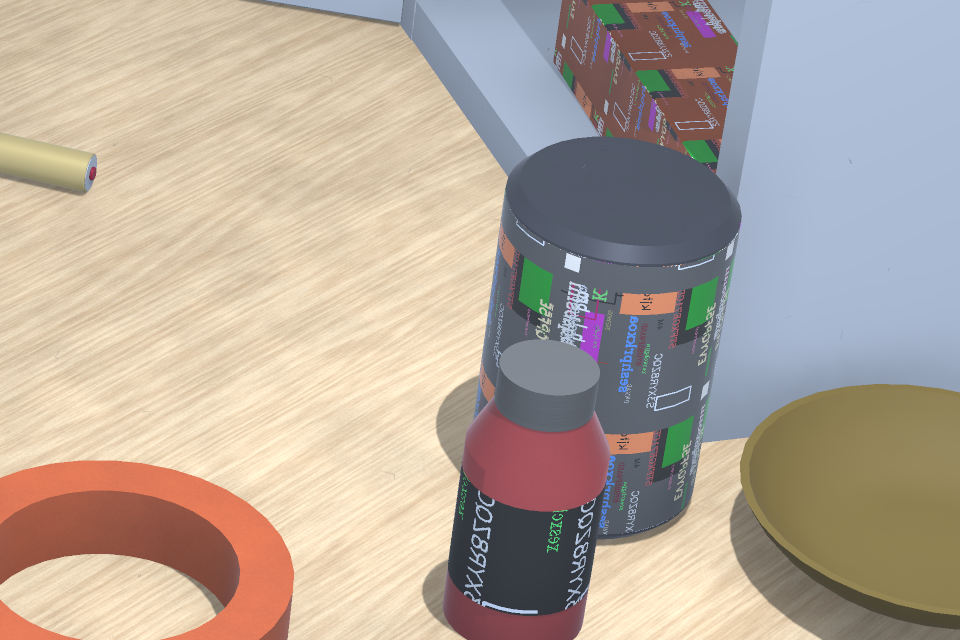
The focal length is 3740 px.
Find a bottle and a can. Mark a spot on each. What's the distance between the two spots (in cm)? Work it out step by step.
Bottle: pixel (529, 499), depth ≈ 110.6 cm
Can: pixel (622, 298), depth ≈ 113.9 cm
Difference in the image plane ≈ 6.6 cm
Depth difference = 113.9 - 110.6 = 3.3 cm
Straight-line distance = sqrt(difference in the image plane^2 + depth difference^2) = sqrt(6.6^2 + 3.3^2) = 7.4 cm
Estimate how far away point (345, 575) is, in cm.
116.1
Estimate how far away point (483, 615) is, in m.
1.132
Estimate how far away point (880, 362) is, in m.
1.255
